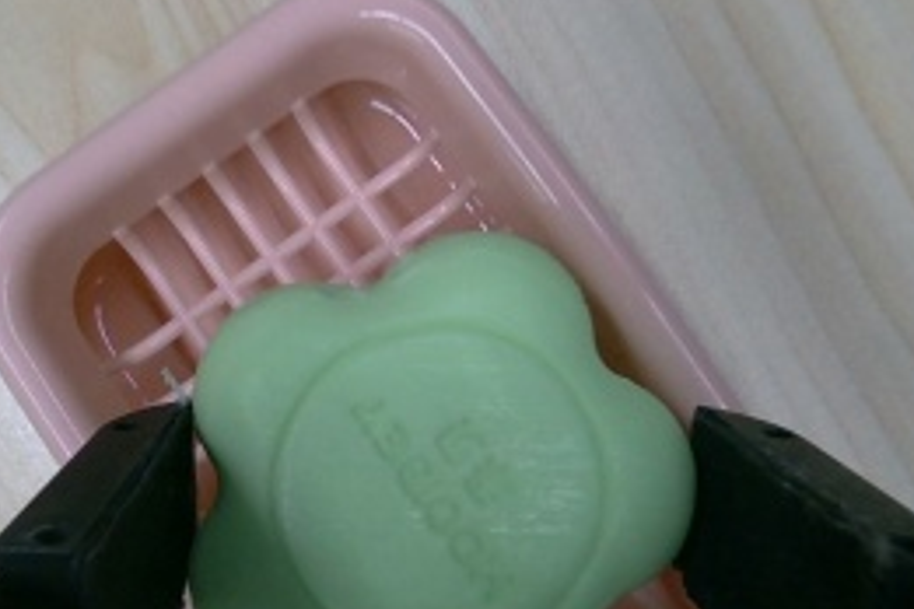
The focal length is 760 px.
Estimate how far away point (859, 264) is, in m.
0.137
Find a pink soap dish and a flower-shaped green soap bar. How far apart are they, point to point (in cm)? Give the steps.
Pink soap dish: at (341, 141), depth ≈ 12.0 cm
Flower-shaped green soap bar: at (453, 502), depth ≈ 8.8 cm
Gap in the image plane ≈ 5.4 cm
Depth gap = 12.0 − 8.8 = 3.2 cm
Straight-line distance = √(gap in the image plane² + depth gap²) = √(5.4² + 3.2²) = 6.3 cm
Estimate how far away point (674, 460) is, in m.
0.076
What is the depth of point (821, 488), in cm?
7.2
